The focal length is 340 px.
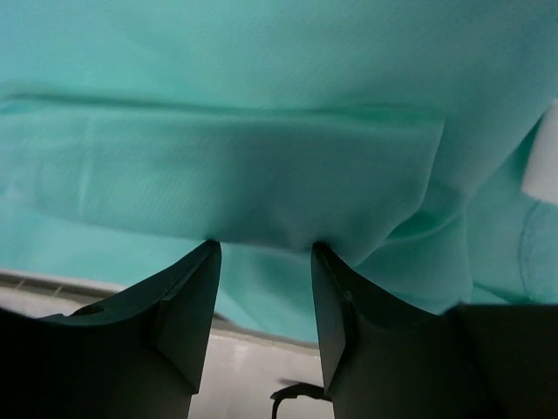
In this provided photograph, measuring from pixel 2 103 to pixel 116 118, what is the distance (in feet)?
0.19

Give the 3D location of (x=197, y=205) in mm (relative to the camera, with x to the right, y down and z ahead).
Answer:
(-35, -4, 148)

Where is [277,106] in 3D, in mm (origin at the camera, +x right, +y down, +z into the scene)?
(-1, -38, 119)

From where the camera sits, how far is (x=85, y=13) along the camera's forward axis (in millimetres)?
112

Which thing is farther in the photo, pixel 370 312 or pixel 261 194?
pixel 261 194

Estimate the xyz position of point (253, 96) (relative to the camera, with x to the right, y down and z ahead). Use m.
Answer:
(-0.009, -0.041, 0.119)

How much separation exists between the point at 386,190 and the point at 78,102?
0.13 m

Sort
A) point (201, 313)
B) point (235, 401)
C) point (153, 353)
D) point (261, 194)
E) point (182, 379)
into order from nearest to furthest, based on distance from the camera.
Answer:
point (153, 353)
point (182, 379)
point (201, 313)
point (261, 194)
point (235, 401)

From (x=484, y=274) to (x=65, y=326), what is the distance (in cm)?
15.9

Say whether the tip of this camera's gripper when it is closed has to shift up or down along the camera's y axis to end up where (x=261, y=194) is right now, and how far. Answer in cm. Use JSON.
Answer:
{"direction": "up", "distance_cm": 2.5}

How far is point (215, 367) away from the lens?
1.142ft

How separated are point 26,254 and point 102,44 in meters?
0.21

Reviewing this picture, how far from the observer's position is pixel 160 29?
0.11 m

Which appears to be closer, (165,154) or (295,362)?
(165,154)

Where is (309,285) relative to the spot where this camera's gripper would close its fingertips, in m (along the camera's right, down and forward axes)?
(0.021, 0.018, 0.021)

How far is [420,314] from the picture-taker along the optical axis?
7.4 centimetres

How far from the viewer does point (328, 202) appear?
0.13 m

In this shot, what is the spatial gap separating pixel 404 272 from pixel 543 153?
0.225 feet

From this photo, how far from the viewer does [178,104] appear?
0.424 ft

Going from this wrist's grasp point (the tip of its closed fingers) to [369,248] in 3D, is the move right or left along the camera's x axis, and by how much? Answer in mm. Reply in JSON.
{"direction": "right", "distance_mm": 44}

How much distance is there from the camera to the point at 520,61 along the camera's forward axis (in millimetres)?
92

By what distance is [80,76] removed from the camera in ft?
0.43

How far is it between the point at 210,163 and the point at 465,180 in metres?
0.09

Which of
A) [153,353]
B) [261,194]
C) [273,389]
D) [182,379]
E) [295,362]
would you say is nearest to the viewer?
[153,353]

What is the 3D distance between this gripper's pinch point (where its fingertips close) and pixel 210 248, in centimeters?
2.5

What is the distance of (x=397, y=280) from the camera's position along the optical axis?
5.94 inches

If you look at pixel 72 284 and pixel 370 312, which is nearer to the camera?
pixel 370 312
